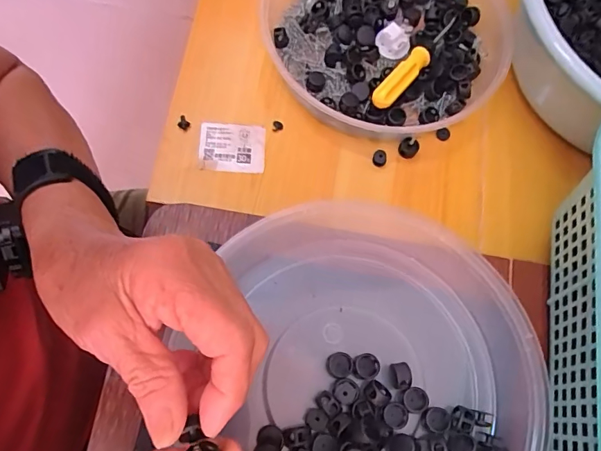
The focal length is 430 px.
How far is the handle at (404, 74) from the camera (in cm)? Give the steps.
Opposite edges: (427, 49), (375, 107)
Actual size ≈ 7.1 cm
Apparent size = √((427 - 375)² + (107 - 49)²) = 78 px
Distance from the camera = focal length × actual size / apparent size = 430 × 7.1 / 78 = 39.1 cm
